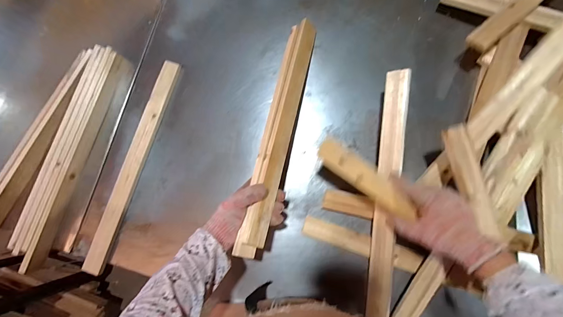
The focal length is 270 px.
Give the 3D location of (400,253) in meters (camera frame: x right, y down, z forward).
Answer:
(0.239, 0.191, 0.533)

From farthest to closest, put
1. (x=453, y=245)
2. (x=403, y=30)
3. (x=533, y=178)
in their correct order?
(x=403, y=30)
(x=533, y=178)
(x=453, y=245)

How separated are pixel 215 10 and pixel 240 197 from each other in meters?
0.48

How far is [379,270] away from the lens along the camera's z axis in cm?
50.9

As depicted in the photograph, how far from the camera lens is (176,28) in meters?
0.63

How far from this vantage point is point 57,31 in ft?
2.35

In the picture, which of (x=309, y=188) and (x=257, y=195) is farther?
(x=309, y=188)

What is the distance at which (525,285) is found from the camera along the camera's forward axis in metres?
0.33

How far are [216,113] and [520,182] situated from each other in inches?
24.21

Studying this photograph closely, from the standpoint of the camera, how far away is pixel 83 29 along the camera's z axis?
0.72 meters

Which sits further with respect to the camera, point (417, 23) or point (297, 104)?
point (417, 23)

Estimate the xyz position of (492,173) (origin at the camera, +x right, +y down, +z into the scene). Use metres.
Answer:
(0.364, 0.026, 0.457)

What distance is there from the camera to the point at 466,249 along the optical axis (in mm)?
385

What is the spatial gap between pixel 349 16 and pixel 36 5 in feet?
2.64

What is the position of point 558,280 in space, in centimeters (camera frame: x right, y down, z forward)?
(46.7, 20.6, 44.7)

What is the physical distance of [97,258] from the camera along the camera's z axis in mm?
558

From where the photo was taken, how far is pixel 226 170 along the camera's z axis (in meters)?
0.59

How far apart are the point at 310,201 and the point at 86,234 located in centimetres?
49.5

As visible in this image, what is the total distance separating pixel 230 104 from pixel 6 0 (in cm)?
75.3

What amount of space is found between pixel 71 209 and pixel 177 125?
30.5 centimetres

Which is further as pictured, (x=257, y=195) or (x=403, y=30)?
(x=403, y=30)

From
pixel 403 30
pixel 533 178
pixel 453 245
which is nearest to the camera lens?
pixel 453 245

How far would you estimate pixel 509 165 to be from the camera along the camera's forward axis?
455 mm
